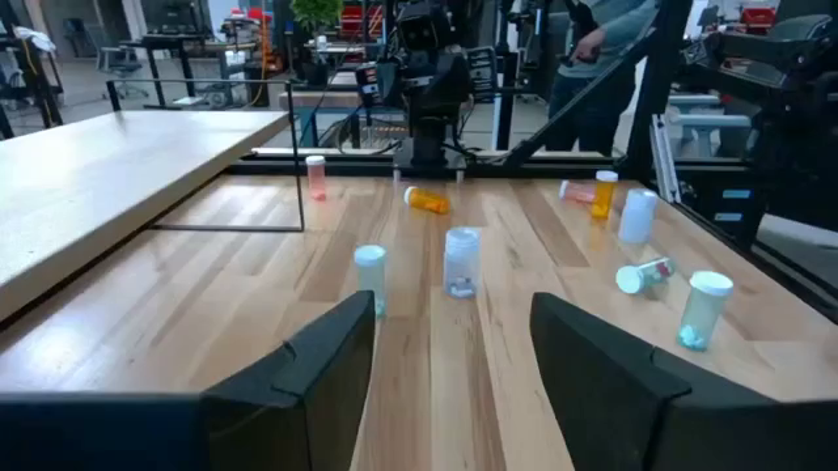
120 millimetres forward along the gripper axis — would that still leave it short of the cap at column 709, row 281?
yes
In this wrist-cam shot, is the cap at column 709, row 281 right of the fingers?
yes
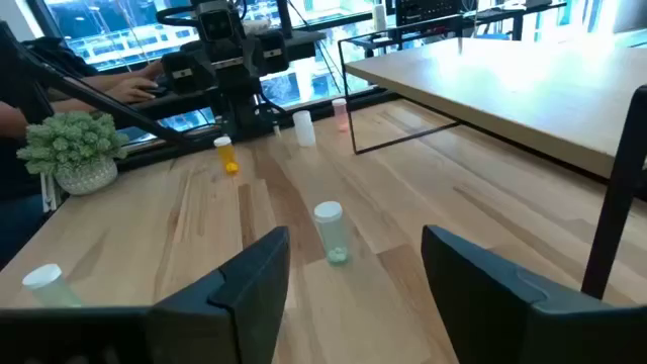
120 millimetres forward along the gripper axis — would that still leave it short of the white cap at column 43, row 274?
yes
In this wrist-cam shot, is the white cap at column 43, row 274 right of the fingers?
no
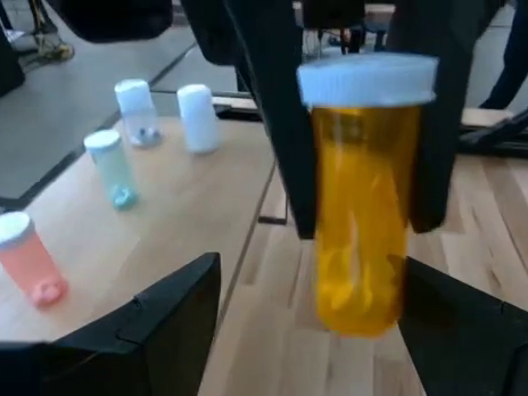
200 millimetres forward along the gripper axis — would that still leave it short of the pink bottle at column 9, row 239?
no
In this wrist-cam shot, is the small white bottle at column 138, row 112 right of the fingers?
no
